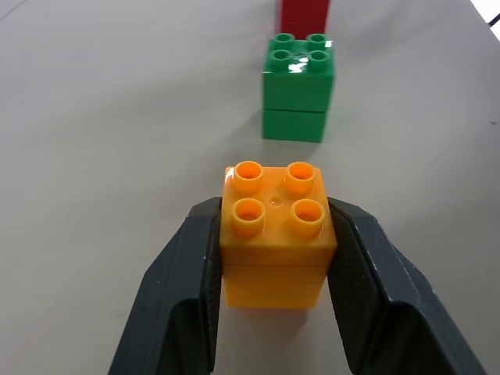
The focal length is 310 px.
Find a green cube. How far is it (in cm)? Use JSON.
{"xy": [299, 68], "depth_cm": 13.9}
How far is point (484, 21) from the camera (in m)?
0.220
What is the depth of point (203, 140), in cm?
16.6
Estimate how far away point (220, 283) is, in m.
0.084
